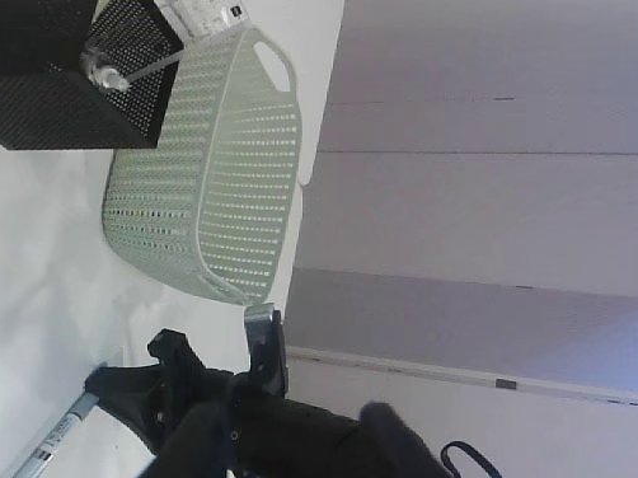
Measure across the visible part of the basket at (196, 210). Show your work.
Physical size ~ 20.3 cm
Edge pixels: (178, 288), (237, 33)
Size in pixels = sqrt((237 - 178)**2 + (288 - 33)**2) = 262 px
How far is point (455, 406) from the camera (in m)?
1.476
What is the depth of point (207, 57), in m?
0.478
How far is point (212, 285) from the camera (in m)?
0.483
